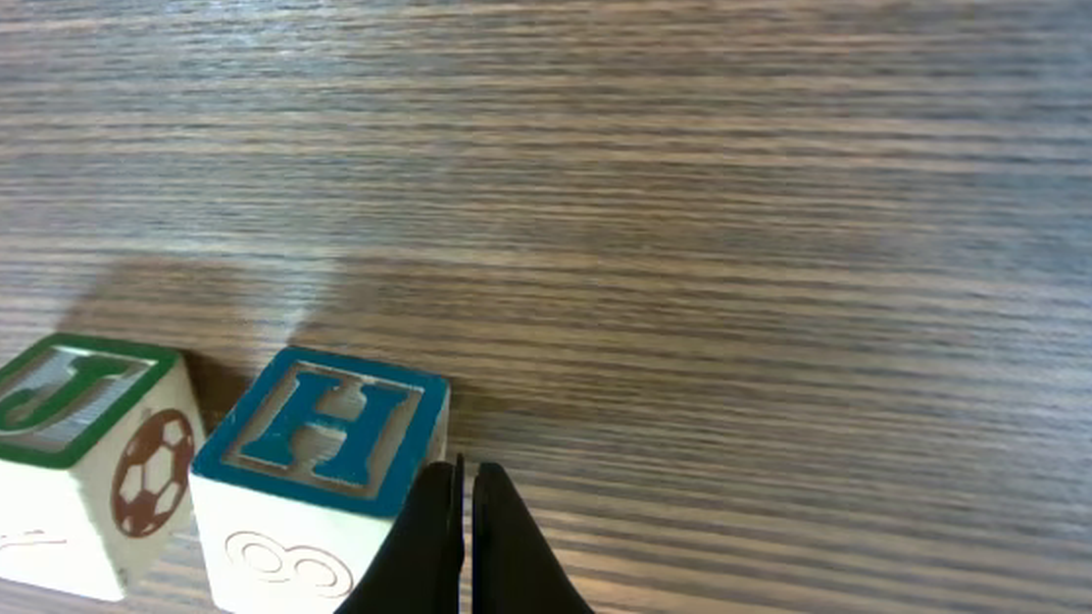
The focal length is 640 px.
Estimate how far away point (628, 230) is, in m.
0.087
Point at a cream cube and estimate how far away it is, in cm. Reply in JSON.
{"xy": [51, 458], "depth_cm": 9.4}
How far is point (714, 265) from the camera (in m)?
0.087
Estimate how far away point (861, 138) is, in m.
0.076
